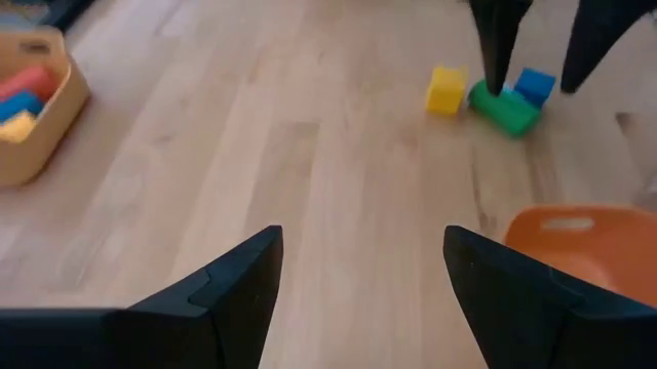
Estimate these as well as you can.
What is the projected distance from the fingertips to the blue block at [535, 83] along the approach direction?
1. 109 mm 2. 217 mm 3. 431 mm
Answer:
2. 217 mm
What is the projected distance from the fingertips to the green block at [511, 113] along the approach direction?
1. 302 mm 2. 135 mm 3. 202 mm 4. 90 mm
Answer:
3. 202 mm
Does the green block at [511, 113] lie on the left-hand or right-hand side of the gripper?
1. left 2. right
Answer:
2. right
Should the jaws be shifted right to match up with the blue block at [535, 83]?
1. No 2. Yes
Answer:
2. Yes
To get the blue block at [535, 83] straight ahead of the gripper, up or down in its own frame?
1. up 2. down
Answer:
1. up
